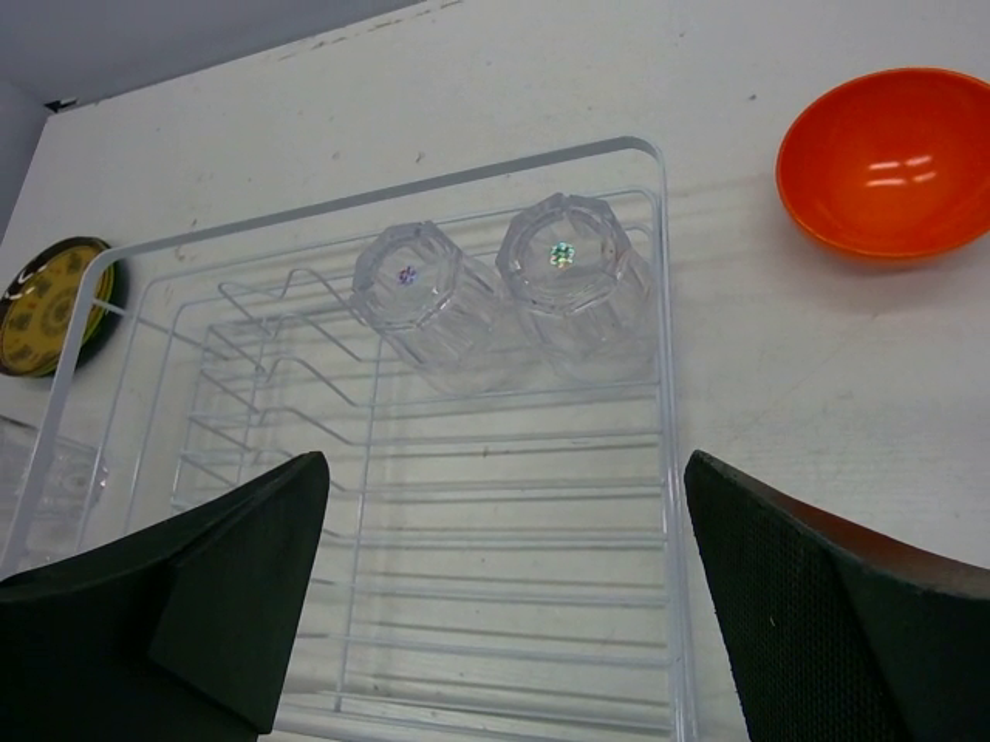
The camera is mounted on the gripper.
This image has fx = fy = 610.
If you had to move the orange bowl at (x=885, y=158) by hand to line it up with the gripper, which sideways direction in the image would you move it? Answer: left
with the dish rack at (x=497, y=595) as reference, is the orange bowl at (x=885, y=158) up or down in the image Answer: up
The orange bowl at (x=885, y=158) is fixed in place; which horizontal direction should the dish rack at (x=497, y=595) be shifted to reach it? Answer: right
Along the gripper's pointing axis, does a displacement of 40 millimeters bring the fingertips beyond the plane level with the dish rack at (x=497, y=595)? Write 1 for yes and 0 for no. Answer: 0
